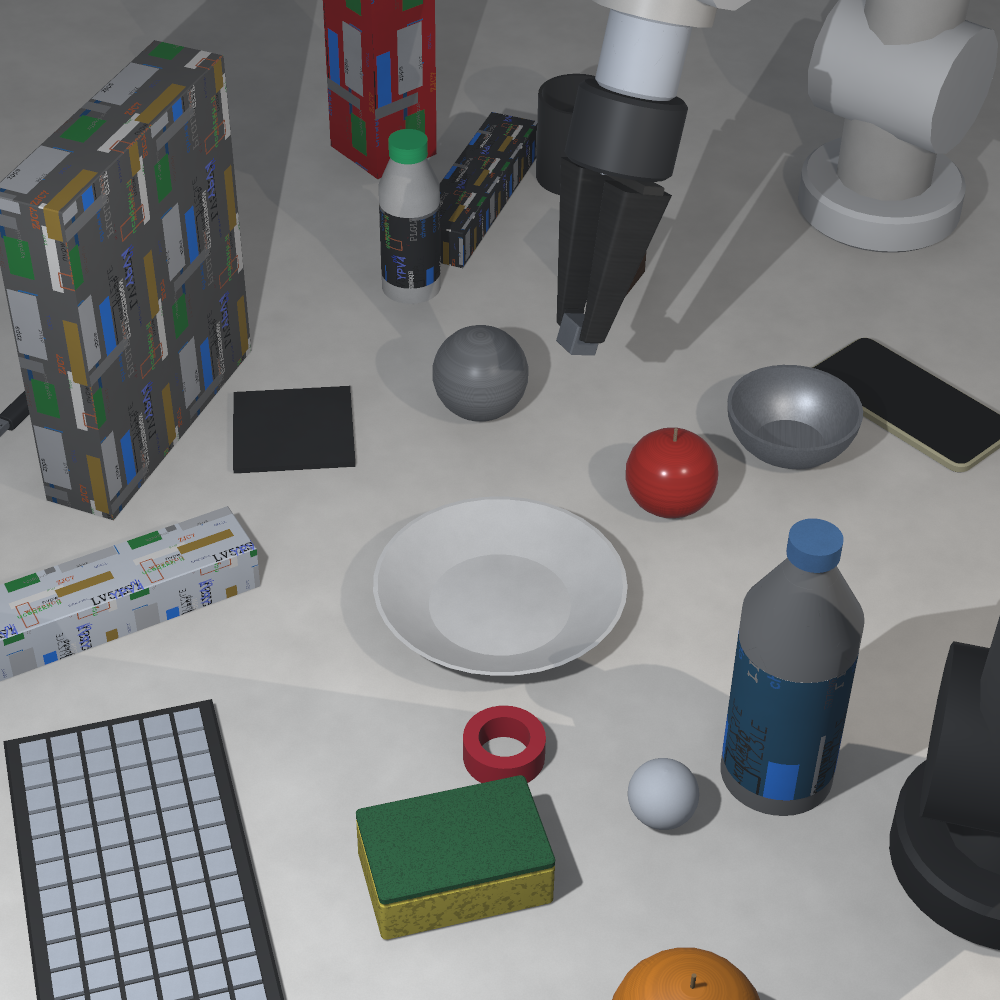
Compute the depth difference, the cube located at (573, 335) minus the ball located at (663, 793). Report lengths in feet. Around 0.6 feet deeper.
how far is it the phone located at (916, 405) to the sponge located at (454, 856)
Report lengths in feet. approx 1.8 feet
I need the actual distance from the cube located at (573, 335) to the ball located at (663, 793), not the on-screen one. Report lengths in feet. Looks like 1.1 feet.
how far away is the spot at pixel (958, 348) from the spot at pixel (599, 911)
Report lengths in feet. Approximately 2.0 feet.
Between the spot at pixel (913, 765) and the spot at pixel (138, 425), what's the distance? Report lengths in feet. Roughly 1.9 feet in a straight line.
